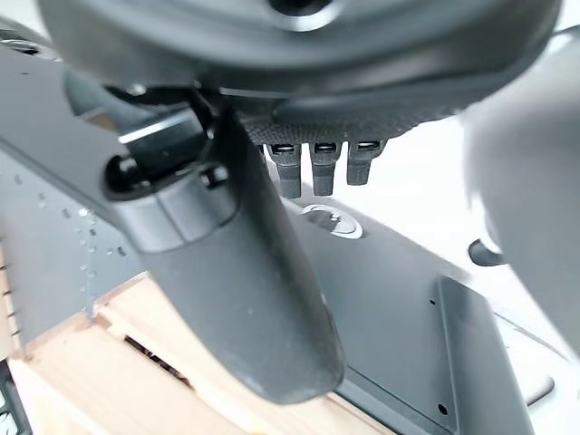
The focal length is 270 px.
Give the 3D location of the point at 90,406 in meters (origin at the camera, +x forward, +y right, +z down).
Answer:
(0.233, -0.170, 0.154)

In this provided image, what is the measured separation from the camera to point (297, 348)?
8.2 cm

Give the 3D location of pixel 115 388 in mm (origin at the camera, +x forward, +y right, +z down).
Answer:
(247, -157, 146)

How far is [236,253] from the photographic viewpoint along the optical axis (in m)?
0.064

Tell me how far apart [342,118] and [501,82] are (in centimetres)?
3.1

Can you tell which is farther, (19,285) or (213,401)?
(19,285)

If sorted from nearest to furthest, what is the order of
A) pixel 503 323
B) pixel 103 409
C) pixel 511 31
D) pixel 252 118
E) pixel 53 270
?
pixel 511 31, pixel 252 118, pixel 103 409, pixel 53 270, pixel 503 323

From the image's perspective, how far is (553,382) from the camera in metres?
0.623

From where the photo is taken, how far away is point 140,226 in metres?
0.056

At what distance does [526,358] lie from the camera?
62.3 cm

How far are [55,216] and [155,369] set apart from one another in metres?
0.261

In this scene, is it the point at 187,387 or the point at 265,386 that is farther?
the point at 187,387

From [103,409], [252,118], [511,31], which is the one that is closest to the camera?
[511,31]

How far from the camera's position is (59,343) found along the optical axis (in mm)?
260

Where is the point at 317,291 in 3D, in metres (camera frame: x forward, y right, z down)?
(0.090, 0.010, 0.021)

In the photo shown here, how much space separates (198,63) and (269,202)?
34mm

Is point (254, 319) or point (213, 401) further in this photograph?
point (213, 401)

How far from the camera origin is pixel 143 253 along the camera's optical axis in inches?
2.39

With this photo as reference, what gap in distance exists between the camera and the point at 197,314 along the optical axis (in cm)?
6.9

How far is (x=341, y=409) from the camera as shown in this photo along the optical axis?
28.6 cm

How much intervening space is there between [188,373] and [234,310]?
10.05 inches

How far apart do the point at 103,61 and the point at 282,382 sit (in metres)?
0.091

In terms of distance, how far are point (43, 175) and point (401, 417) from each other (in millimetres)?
529
